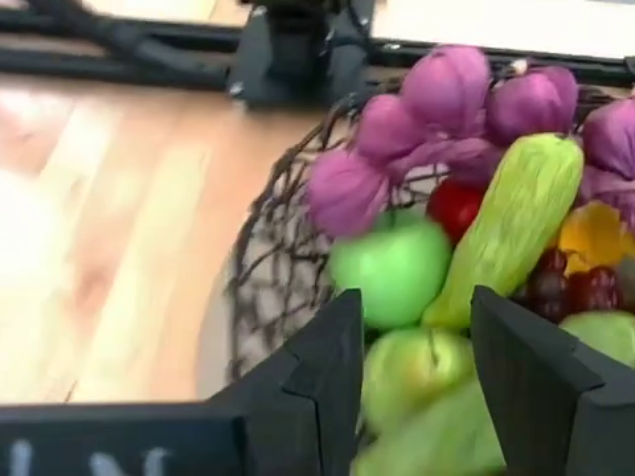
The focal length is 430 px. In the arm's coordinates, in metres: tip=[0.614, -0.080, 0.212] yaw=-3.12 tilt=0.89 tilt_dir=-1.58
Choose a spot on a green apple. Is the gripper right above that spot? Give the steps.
Green apple: at (410, 374)
Going straight down, the gripper lands at: (390, 402)
Offset right in the image ≈ 0.010 m
Offset up in the image ≈ 0.011 m
Image right, in the arm's axes = (cos(yaw), sin(yaw)) = (cos(-3.12), sin(-3.12)) = (-1.000, -0.022)
Image up, in the arm's axes = (-sin(yaw), cos(yaw)) = (0.022, -1.000)
Move = offset right · image right + offset up · image up = 0.010 · (-1.000, -0.022) + 0.011 · (0.022, -1.000) = (-0.010, -0.011) m
New position = tip + move = (0.614, -0.080) + (-0.010, -0.011) = (0.604, -0.091) m
Distance to move = √((-0.010)² + (-0.011)²) = 0.015 m
Lined up (within 0.02 m)? 0.015 < 0.02, so yes
